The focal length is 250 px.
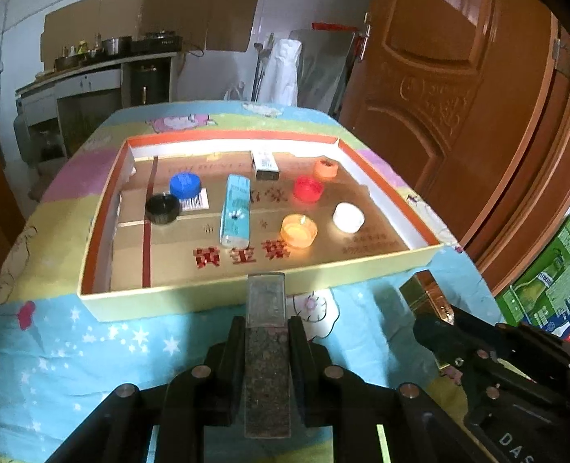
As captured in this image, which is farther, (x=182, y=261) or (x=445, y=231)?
(x=445, y=231)

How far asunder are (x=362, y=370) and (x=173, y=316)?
13.0 cm

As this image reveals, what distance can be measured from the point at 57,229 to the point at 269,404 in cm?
23.9

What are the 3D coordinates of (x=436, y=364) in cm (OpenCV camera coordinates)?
(12.3, 10.1, 15.1)

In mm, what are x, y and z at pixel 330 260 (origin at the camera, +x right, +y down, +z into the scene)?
(38, 24, 208)

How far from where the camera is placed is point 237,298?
0.499 ft

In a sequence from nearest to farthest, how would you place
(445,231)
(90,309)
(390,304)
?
(90,309), (390,304), (445,231)

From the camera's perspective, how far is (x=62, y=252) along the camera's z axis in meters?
0.151

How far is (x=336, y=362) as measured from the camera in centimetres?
14.3

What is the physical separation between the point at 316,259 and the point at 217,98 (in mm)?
2021

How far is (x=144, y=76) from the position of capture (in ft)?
3.943

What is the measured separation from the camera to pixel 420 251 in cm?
19.8

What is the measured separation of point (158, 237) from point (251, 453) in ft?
0.552

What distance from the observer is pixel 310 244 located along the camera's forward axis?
211mm

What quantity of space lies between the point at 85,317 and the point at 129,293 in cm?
5.6

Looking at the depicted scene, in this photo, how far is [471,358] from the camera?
8.5 centimetres

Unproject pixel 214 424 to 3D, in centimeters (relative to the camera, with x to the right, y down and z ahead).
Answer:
(-2.1, 6.0, 5.9)

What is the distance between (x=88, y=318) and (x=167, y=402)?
11.7cm

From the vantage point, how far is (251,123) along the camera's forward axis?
428 mm

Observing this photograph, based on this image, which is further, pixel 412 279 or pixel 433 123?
pixel 433 123

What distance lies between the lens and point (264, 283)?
4.87 inches

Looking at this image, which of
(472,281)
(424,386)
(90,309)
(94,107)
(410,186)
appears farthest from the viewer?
(94,107)

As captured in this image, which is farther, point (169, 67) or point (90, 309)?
point (169, 67)
